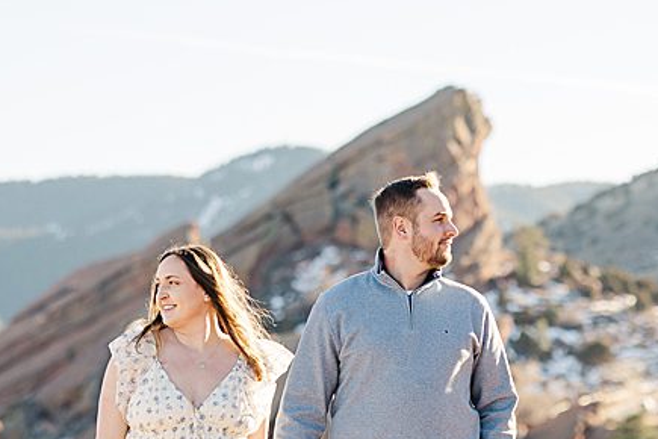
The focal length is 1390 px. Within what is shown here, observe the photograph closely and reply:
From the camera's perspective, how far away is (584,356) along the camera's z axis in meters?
30.2

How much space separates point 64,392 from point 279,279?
5558 millimetres

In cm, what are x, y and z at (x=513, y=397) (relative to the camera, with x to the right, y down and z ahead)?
(67, 64, 508)

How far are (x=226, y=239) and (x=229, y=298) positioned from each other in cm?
2747

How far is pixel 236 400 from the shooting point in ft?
18.4

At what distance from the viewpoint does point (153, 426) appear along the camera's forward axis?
5552mm

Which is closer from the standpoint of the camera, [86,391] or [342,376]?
[342,376]

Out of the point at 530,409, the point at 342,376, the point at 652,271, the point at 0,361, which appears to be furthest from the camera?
the point at 652,271

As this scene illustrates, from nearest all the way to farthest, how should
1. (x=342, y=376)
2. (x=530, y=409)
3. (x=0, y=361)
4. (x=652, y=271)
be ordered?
(x=342, y=376)
(x=530, y=409)
(x=0, y=361)
(x=652, y=271)

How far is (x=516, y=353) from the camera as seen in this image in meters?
29.7

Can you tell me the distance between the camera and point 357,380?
4924 millimetres

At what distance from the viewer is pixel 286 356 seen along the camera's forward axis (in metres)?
5.90

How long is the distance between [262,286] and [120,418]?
2487cm

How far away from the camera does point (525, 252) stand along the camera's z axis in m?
35.2

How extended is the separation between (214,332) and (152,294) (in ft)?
1.01

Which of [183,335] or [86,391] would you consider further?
[86,391]

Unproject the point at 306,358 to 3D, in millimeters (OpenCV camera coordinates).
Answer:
(-82, 492, 4965)

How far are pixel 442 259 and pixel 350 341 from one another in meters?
0.45

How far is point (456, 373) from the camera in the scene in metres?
4.93

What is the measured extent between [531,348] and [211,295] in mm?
24807

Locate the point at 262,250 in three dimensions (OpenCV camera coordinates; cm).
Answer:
(-151, 70, 3140)

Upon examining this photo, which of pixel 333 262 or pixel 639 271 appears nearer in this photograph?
pixel 333 262

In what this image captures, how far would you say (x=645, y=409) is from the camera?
26.1m
